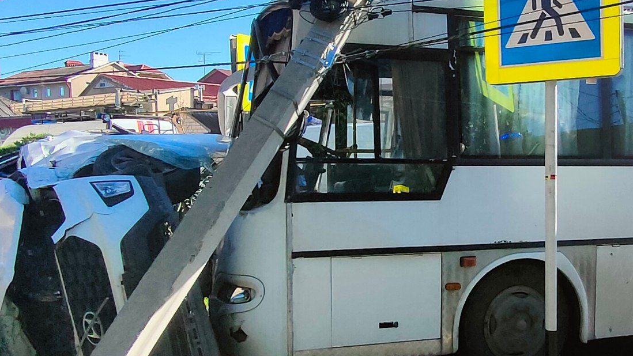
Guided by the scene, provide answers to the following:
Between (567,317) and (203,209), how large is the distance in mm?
3230

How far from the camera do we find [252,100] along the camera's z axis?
5.33 meters

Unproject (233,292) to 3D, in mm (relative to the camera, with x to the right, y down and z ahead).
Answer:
(-561, 828, 4866)

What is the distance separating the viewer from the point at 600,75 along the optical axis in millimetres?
4282

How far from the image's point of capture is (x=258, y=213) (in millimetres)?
4783

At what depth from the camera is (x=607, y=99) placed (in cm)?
535

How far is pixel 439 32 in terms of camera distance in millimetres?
5128

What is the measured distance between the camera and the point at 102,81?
64263mm

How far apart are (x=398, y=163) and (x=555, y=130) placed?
1191mm

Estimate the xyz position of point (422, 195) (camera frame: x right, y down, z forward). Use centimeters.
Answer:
(83, 13, 496)

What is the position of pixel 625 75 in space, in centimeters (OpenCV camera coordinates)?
(268, -90, 539)

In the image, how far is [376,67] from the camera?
5.00 metres

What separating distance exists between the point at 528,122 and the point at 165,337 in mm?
3212

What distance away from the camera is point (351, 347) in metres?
4.90

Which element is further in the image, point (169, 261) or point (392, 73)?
point (392, 73)

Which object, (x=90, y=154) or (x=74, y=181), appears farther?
(x=90, y=154)

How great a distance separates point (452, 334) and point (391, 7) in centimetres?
259

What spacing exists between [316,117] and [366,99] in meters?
0.41

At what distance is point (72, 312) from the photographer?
175 inches

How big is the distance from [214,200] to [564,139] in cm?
291
